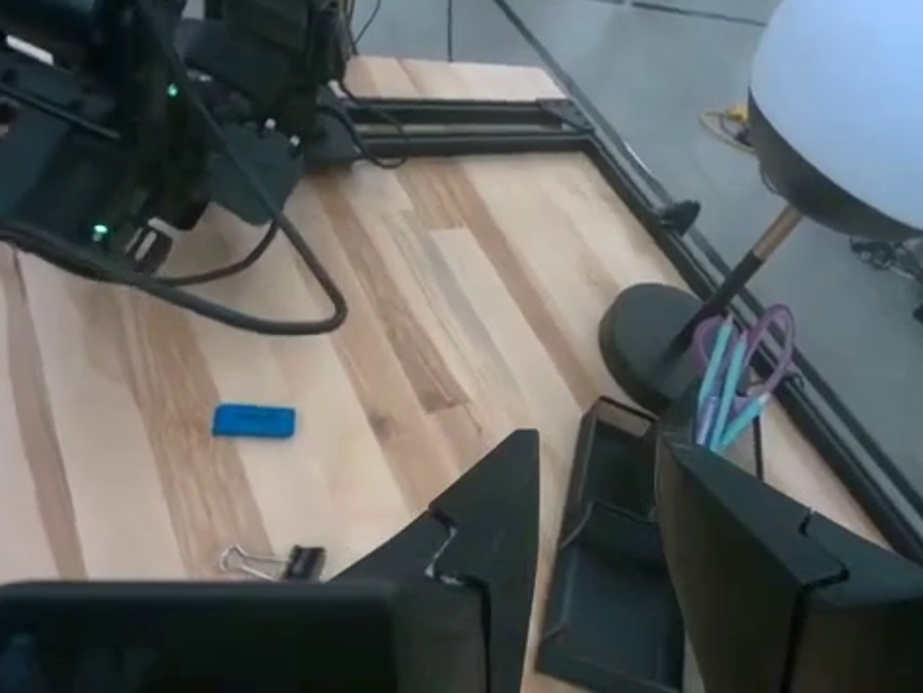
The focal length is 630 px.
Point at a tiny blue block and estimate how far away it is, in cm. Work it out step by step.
Location: (240, 421)
Edges: (213, 418), (294, 423)
Span in the image = √((294 − 213)² + (423 − 418)²) = 81 px
True span ≈ 5.1 cm
Depth = focal length × true span / span in the image = 630 × 5.1 / 81 = 39.7 cm
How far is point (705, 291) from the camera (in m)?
0.69
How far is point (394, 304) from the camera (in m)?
0.53
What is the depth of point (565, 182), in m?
0.74
